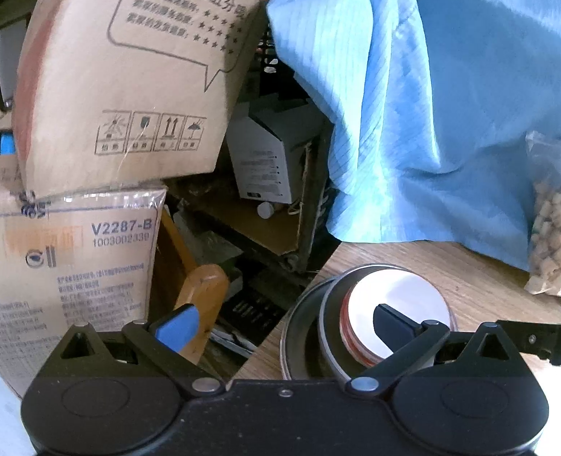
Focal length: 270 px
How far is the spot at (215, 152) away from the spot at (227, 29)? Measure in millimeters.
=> 109 millimeters
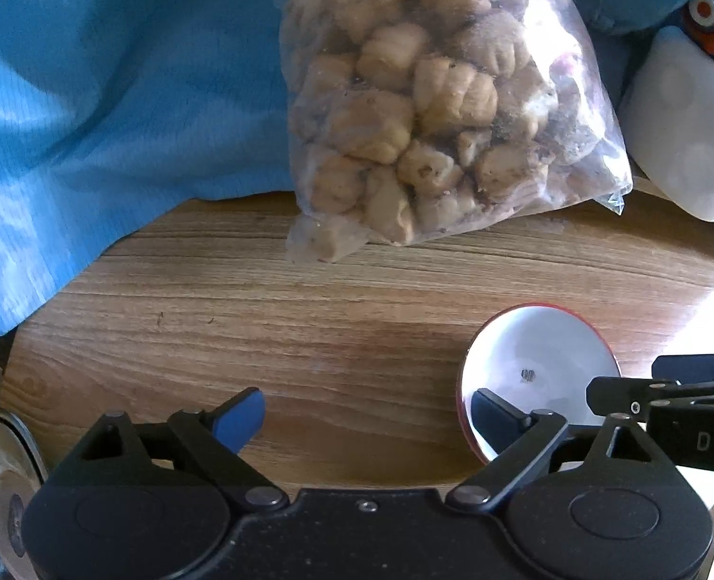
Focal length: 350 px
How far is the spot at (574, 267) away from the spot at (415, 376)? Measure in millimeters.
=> 133 millimeters
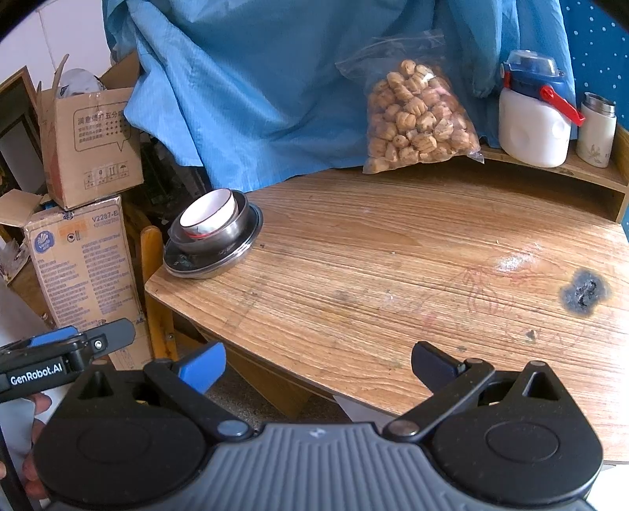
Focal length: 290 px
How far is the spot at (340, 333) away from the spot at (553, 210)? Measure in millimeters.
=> 364 millimeters
